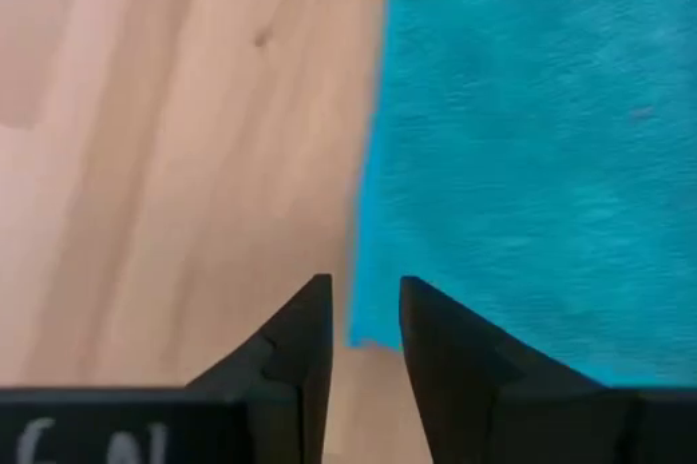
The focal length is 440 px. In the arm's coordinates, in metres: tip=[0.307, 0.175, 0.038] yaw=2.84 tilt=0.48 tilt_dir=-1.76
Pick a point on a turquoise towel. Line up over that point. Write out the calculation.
Turquoise towel: pixel (562, 191)
Going straight down, the gripper lands at: (372, 290)
Offset right in the image ≈ 0.067 m
Offset up in the image ≈ 0.034 m
Image right, in the arm's axes = (cos(yaw), sin(yaw)) = (cos(2.84), sin(2.84)) = (-0.955, 0.297)
Image up, in the arm's axes = (-sin(yaw), cos(yaw)) = (-0.297, -0.955)
Move = offset right × image right + offset up × image up = 0.067 × (-0.955, 0.297) + 0.034 × (-0.297, -0.955) = (-0.074, -0.013) m
Target = tip + move = (0.307, 0.175) + (-0.074, -0.013) = (0.233, 0.162) m
Distance to move = √((-0.074)² + (-0.013)²) = 0.075 m
Lined up to begin with (within 0.02 m)? 0.075 ≥ 0.02, so no
